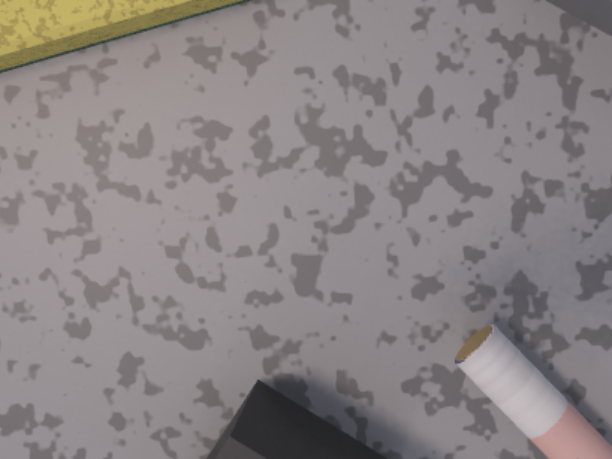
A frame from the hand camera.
The battery at <537, 408> has a depth from the camera of 25 cm.
The surface at <59, 195> has a depth from the camera of 27 cm.
The surface at <291, 431> has a depth from the camera of 25 cm.
The surface at <117, 138> has a depth from the camera of 26 cm.
